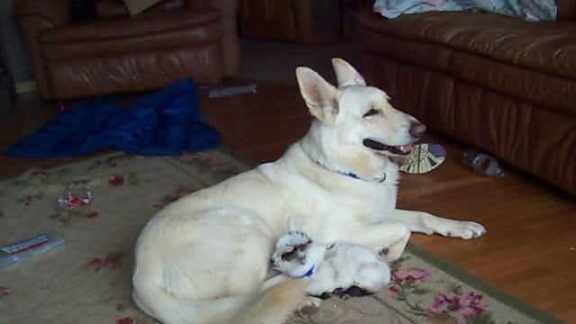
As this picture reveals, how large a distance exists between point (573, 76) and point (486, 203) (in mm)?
558

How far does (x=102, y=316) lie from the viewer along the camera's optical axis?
1.78 meters

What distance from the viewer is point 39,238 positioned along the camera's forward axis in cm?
228

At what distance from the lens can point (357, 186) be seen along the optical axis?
6.24 feet

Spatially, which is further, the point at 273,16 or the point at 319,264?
the point at 273,16

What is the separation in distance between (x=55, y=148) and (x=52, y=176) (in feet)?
1.51

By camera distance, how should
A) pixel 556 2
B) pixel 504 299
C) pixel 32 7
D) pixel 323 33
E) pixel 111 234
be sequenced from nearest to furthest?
pixel 504 299 → pixel 111 234 → pixel 556 2 → pixel 32 7 → pixel 323 33

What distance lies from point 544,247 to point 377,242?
56 centimetres

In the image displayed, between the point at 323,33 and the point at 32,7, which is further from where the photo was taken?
the point at 323,33

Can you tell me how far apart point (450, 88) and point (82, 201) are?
5.68ft

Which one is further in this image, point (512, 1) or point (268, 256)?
point (512, 1)

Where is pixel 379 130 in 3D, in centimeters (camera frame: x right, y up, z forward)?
(27, 9, 185)

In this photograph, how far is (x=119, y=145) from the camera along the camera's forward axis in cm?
332

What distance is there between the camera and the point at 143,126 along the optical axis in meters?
3.40

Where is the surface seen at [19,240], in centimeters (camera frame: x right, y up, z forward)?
(-101, -30, 234)

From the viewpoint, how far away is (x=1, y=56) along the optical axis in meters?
4.94

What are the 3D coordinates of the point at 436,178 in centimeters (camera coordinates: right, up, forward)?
(64, -7, 265)

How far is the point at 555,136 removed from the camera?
7.45 ft

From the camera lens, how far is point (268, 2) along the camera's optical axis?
6742 mm

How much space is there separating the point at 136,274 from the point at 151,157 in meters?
1.68

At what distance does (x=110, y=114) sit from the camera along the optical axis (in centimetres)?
369

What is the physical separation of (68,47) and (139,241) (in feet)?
10.2

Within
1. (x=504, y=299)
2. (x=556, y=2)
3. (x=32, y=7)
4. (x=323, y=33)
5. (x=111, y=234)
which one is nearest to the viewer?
(x=504, y=299)
